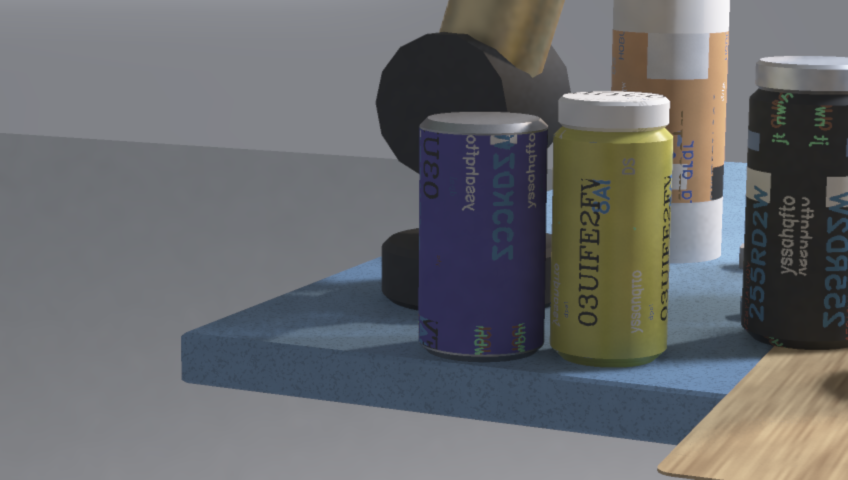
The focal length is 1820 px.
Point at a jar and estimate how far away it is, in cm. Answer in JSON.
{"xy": [611, 228], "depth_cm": 90.3}
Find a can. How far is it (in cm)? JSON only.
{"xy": [482, 235], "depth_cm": 91.5}
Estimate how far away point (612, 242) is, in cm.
90.4
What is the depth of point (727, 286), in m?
1.123
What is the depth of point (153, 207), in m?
5.128
